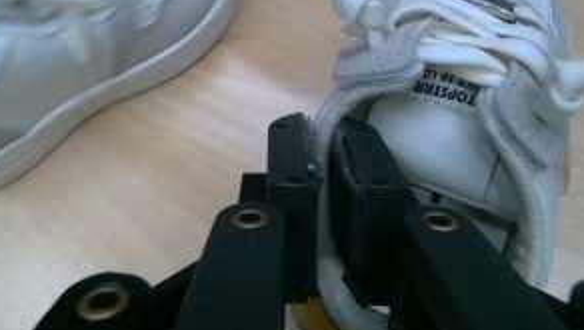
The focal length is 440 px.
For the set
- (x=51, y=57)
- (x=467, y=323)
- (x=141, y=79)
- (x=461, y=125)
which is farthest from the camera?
(x=141, y=79)

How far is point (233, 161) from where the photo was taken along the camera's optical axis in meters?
0.190

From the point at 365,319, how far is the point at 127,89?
5.90 inches

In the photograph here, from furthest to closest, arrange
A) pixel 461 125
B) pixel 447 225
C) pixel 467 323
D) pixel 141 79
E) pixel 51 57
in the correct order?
pixel 141 79 → pixel 51 57 → pixel 461 125 → pixel 447 225 → pixel 467 323

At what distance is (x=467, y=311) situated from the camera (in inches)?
2.11

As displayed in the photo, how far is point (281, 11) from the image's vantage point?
8.72 inches

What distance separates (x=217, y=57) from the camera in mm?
211

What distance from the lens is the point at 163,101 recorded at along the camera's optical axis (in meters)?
0.201

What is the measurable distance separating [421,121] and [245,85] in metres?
0.119

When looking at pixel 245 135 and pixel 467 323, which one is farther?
pixel 245 135

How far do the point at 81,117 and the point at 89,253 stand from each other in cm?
5.9

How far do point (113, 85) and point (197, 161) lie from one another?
4.9 centimetres

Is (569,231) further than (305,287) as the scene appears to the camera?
Yes

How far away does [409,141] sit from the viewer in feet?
0.329

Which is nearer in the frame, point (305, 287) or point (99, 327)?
point (99, 327)

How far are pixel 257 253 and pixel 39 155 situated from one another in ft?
0.533

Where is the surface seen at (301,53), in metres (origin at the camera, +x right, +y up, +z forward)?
(0.004, 0.055, 0.211)

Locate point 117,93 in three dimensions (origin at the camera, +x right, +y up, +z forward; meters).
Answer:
(-0.078, 0.032, 0.190)

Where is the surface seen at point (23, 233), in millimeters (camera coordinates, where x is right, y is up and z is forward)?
(-111, -28, 178)

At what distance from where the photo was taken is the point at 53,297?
16.9 cm

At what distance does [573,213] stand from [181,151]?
166mm

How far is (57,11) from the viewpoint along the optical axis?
0.157m

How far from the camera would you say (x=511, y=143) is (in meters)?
0.094
